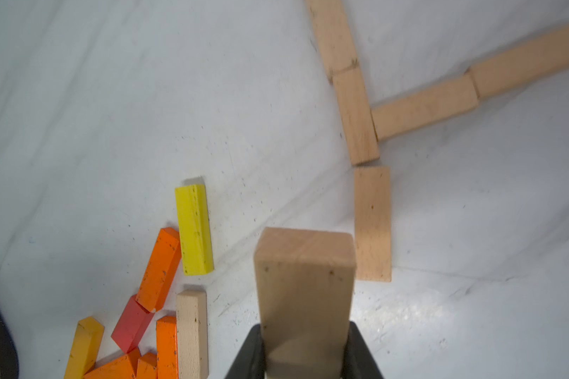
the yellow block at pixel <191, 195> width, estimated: 3 cm.
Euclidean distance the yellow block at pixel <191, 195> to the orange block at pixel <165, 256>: 7 cm.
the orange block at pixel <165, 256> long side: 9 cm.
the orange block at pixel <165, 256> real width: 3 cm.
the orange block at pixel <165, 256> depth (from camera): 26 cm.
